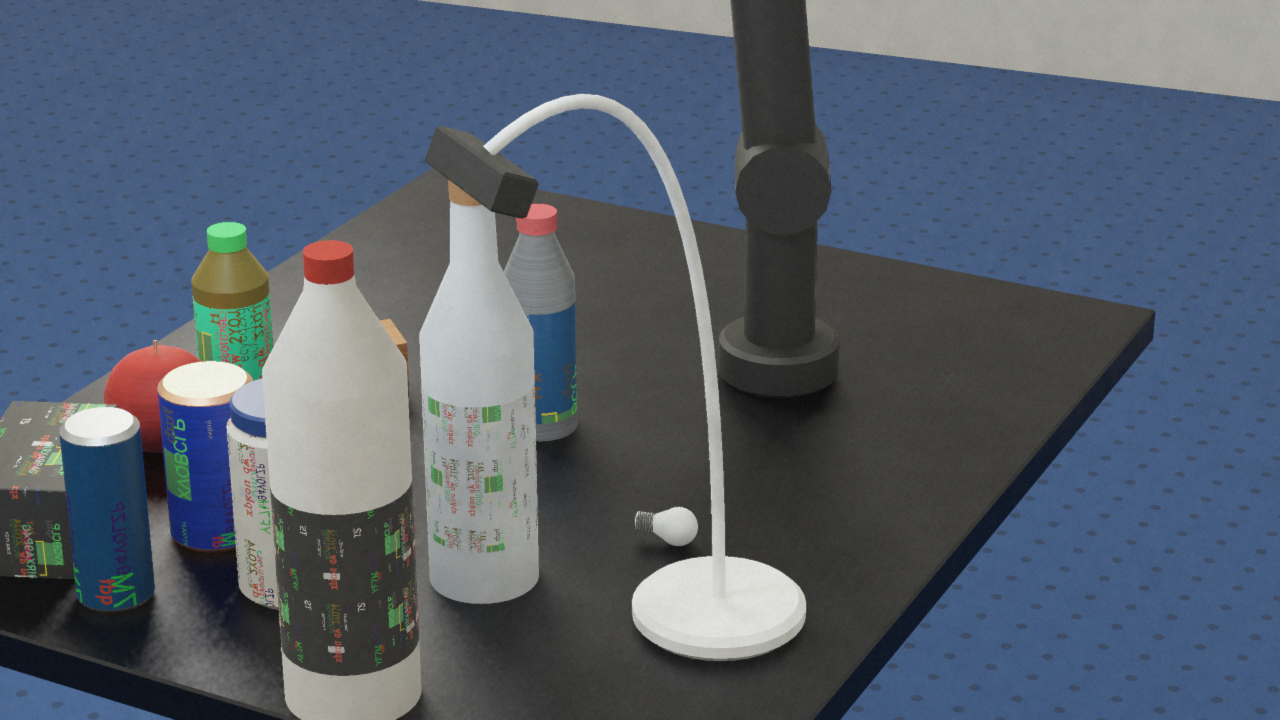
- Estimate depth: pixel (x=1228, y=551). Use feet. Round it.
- That's 11ft.
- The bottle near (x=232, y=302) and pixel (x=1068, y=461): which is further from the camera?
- My answer is pixel (x=1068, y=461).
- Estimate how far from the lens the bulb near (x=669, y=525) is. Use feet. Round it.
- Looks like 6ft.
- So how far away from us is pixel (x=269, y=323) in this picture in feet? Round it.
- Around 7ft.
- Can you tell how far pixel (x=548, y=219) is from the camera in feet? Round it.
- The camera is 7ft from pixel (x=548, y=219).
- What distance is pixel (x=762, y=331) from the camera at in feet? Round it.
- Roughly 7ft from the viewpoint.
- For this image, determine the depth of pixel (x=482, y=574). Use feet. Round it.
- I'd estimate 6ft.
